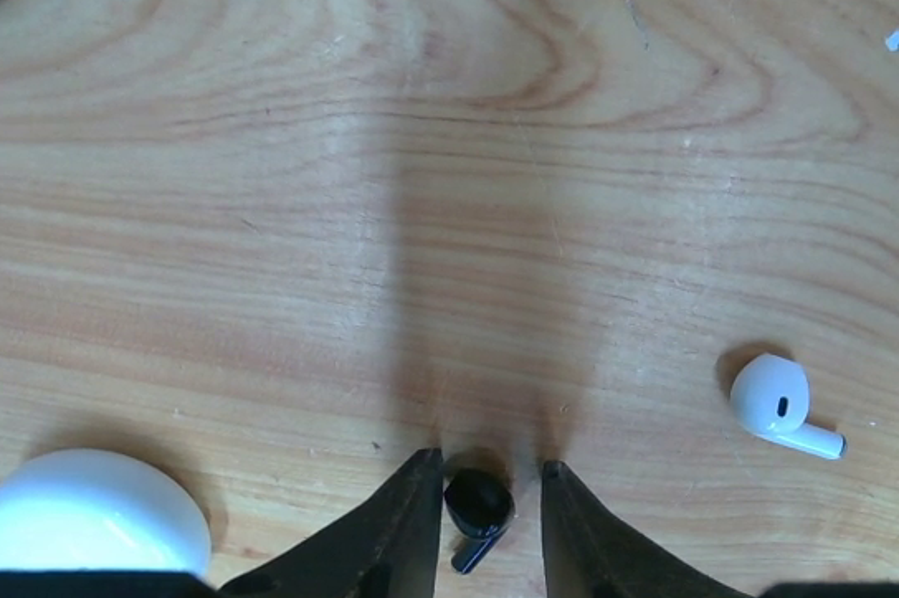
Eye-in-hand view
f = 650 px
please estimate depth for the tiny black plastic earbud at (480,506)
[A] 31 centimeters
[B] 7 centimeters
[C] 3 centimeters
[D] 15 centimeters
[D]
